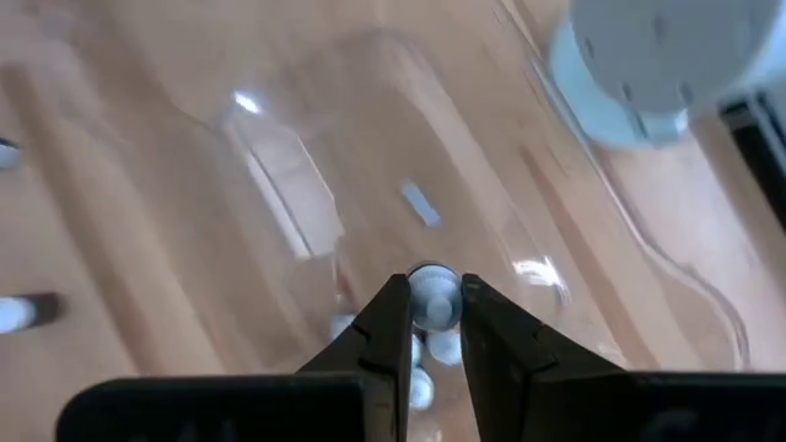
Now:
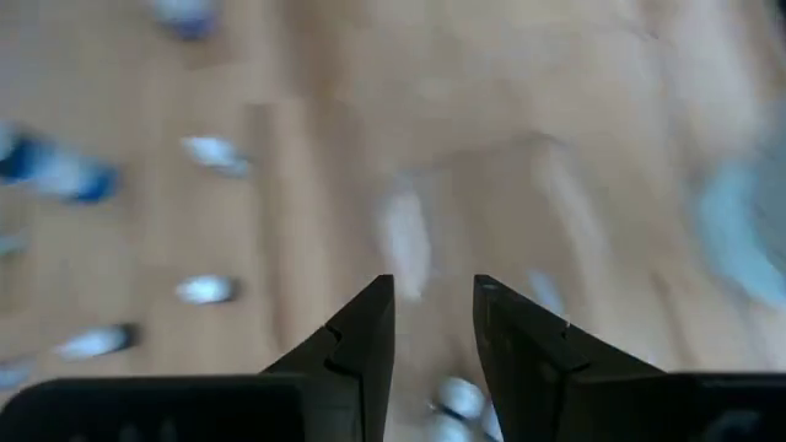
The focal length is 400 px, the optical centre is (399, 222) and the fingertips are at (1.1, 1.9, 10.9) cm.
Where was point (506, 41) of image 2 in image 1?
out of view
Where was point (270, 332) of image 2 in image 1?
[122, 342]
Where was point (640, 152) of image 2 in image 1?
[484, 29]
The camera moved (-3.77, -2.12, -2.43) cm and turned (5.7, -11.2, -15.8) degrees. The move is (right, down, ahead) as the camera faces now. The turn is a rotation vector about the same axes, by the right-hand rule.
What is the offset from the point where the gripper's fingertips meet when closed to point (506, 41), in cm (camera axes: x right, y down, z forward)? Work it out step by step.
In image 1: out of view, so can't triangulate
Estimated depth ≈ 30.4 cm
Right of the camera ≈ 8.2 cm
Down from the camera ≈ -13.9 cm
Offset = (right, down, depth) - fingertips = (8.2, -13.9, 30.4) - (1.1, 1.9, 10.9) = (7.1, -15.8, 19.5) cm
Would closing now pinch that exact spot? no
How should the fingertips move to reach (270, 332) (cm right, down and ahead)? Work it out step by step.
In image 1: (122, 342)
Lens distortion: small
With the camera's turn undone = (122, 342) rotated by (-5.7, 11.2, 15.8) degrees = (195, 306)
Shift in x = 195 - 270 = -75 px
Pixels from centre = 195 - 399 = -204 px
Depth = (focal length · move right - pixels from centre · move ahead) / shift = (400 · (-3.77) - (-204) · (-2.43)) / (-75) = (-1508 - 495.72) / (-75) = -2003.72 / (-75) = 26.7 cm
Right of the camera = (x - centre x) · depth / focal length = (270 - 399) · 26.7 / 400 = -8.6 cm
Down from the camera = (y - centre y) · depth / focal length = (332 - 222) · 26.7 / 400 = 7.3 cm
Offset = (right, down, depth) - fingertips = (-8.6, 7.3, 26.7) - (1.1, 1.9, 10.9) = (-9.7, 5.4, 15.8) cm
Would closing now pinch that exact spot? no
